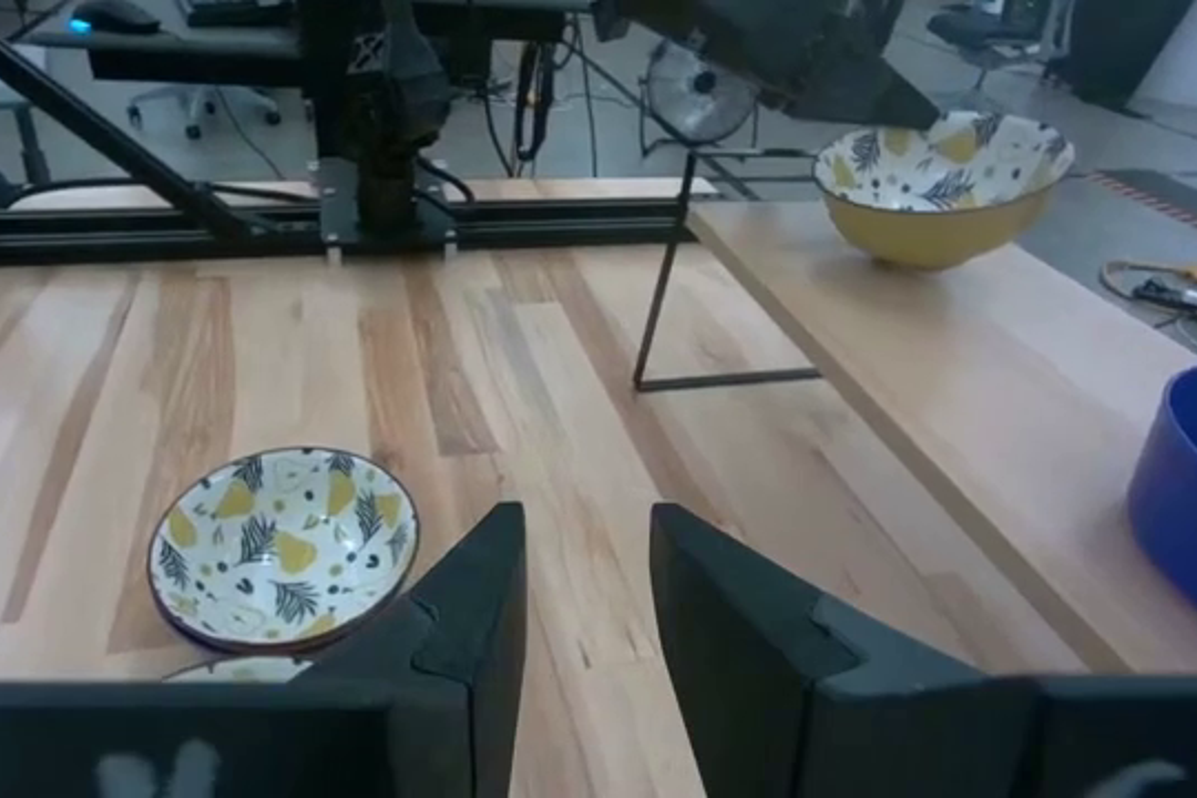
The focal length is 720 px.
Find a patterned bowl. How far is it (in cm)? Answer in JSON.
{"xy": [282, 550], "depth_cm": 38.0}
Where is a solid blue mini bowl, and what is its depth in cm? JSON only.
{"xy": [1178, 479], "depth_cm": 22.5}
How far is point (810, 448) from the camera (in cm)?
51.0
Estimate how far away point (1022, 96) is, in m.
4.499
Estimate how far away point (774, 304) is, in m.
0.373
